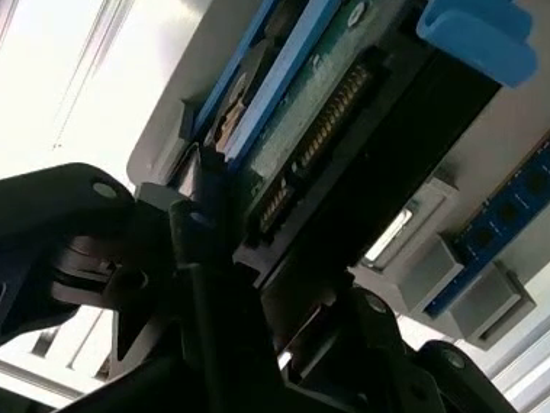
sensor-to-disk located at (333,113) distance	0.111 m
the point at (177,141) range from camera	0.237 m
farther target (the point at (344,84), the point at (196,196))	the point at (196,196)
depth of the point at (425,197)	0.269 m
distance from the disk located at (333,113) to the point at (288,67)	0.037 m
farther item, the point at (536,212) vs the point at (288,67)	the point at (536,212)
